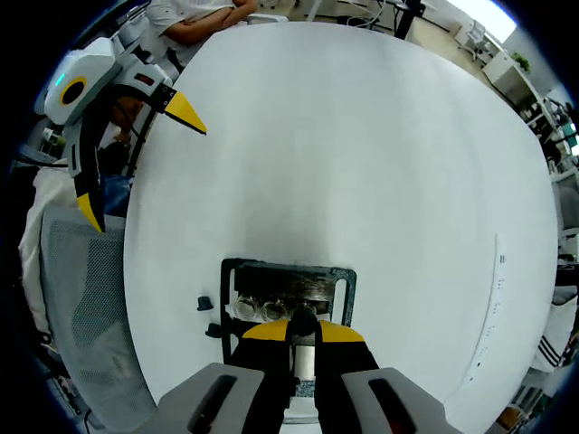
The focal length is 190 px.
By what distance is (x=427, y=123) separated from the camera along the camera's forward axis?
0.198 metres

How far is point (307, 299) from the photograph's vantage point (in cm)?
14.2

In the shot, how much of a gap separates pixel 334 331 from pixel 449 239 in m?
0.199

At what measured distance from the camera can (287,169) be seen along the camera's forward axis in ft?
0.648

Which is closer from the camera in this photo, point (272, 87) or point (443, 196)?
point (443, 196)

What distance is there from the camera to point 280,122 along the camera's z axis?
203 mm

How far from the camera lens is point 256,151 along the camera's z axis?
0.201 meters

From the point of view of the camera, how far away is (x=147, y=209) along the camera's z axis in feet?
0.659

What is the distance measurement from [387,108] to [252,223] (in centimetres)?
23.1

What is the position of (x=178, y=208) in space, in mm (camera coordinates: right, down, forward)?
(-144, -25, 199)

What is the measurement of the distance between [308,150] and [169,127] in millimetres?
217

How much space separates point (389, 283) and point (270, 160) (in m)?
0.187

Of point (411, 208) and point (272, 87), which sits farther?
point (272, 87)

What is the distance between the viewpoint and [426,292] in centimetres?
18.0

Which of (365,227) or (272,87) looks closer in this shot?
(365,227)

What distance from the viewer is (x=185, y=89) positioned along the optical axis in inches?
8.60

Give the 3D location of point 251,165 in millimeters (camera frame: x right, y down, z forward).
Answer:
(-52, -69, 199)

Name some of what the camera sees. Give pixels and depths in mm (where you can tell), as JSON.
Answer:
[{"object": "vials", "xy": [263, 310], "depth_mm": 137}, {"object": "grey rubber stopper", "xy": [303, 322], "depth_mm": 119}, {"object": "white power strip", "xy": [493, 308]}]
